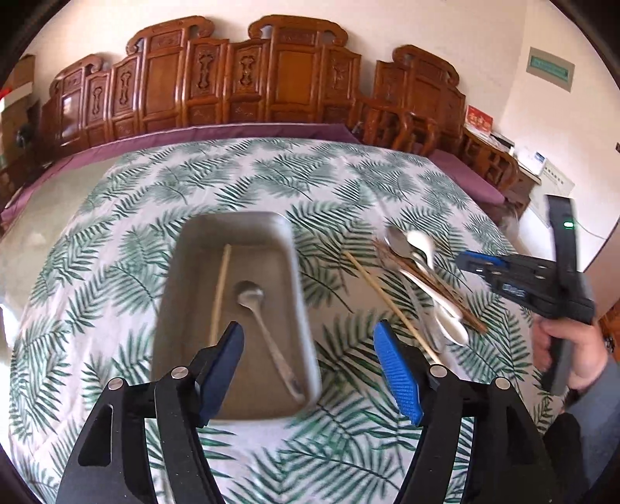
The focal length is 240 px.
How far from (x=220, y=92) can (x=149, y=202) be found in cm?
97.3

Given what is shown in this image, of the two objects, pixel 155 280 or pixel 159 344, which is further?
pixel 155 280

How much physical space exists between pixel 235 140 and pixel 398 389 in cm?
64.1

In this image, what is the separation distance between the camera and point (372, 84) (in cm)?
105.6

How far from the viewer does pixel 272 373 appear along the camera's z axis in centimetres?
19.7

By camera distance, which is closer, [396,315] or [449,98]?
[396,315]

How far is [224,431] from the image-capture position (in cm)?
15.4

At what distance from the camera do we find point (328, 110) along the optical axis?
1.090m

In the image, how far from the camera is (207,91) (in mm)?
897

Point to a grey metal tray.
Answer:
(295, 279)

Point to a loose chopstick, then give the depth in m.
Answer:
(388,302), 0.268 m

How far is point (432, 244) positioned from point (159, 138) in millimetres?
1170

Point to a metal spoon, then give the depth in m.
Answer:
(250, 297), 0.246 m

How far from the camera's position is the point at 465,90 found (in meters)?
1.056

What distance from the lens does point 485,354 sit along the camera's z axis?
0.753 feet

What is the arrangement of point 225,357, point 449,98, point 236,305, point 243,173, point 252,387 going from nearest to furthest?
1. point 225,357
2. point 252,387
3. point 236,305
4. point 243,173
5. point 449,98

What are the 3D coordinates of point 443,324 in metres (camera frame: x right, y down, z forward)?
(0.163, 0.074, 0.252)

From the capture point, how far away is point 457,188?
1.887 ft

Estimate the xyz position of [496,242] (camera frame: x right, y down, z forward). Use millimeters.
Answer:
(421, -49, 416)

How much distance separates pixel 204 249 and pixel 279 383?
0.178 m
